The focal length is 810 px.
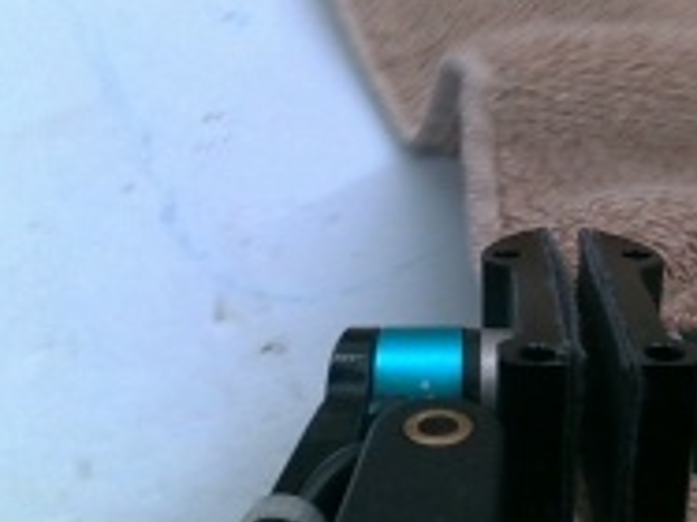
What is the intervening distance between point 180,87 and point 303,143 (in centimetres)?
3.8

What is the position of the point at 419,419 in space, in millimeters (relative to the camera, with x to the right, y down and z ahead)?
(7, 14, 73)

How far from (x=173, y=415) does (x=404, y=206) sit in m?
0.065

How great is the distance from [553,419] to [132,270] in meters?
0.125

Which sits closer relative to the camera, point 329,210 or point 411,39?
point 329,210

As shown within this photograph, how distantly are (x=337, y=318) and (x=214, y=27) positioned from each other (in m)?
0.096

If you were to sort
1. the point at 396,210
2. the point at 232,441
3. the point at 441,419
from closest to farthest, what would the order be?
the point at 441,419 < the point at 232,441 < the point at 396,210

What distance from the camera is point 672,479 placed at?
78 mm

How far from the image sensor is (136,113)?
21.0cm

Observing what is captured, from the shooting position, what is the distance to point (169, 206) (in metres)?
0.193

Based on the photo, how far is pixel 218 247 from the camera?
18.5 centimetres

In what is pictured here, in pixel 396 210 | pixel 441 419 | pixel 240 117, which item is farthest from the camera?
pixel 240 117

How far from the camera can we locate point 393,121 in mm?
197

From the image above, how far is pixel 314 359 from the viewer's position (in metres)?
0.167

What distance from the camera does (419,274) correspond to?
0.174 meters

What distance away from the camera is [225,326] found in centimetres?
17.4

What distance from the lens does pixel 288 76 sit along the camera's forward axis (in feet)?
0.688

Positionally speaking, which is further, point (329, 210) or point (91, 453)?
point (329, 210)

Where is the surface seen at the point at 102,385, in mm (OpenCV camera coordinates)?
(-48, 25, 171)

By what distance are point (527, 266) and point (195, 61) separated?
0.460 feet

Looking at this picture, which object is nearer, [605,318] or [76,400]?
[605,318]

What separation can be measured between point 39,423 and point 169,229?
4.8cm

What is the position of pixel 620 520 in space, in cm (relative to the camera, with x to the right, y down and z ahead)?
(2.9, 2.7, 8.2)
